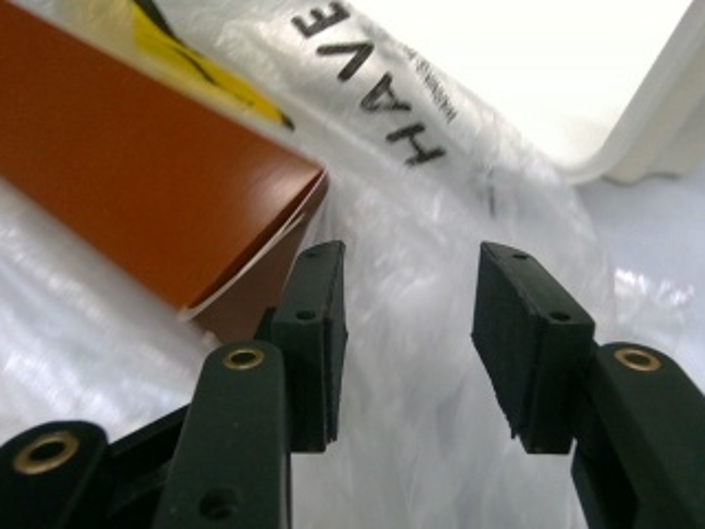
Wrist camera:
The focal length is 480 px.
> Is the point at (604, 76) or is the point at (622, 329) the farther one from the camera?
the point at (604, 76)
> From the camera, how far is the point at (73, 179)?
roughly 12.8cm
> Seen from the camera, which is farther off, the point at (305, 415) or the point at (593, 214)?
the point at (593, 214)
